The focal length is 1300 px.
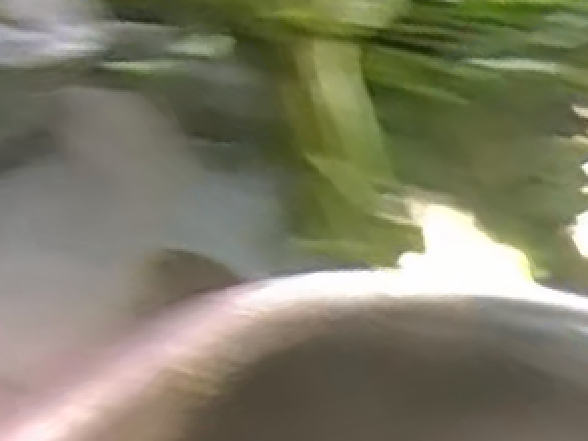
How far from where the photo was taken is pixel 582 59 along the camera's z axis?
1.023 metres

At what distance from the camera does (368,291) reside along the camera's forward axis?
730 mm

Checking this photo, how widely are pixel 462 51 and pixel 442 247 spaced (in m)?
0.243

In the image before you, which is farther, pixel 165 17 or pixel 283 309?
pixel 165 17

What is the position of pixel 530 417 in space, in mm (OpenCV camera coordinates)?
(133, 111, 746)

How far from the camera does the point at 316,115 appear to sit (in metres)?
1.060

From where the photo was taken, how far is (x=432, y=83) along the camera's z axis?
1.093 metres

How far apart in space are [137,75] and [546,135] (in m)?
0.324

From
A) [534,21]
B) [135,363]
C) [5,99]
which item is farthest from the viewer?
[534,21]

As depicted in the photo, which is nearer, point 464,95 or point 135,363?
point 135,363

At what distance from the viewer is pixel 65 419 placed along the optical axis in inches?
24.68

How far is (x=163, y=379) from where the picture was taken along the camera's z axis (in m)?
0.678

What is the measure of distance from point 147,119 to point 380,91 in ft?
0.675

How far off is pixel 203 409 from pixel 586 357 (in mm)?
213

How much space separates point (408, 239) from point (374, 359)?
0.217 meters

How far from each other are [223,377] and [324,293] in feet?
0.237

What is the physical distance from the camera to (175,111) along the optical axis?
106.4cm

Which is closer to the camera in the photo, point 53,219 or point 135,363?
point 135,363

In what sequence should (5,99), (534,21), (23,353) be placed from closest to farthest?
1. (23,353)
2. (5,99)
3. (534,21)

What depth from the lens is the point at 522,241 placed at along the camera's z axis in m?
0.967

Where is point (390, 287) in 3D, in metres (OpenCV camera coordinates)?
(0.054, 0.038, 0.737)

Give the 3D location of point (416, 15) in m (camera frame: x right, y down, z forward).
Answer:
(0.101, -0.171, 1.092)

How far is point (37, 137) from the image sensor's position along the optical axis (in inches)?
39.70
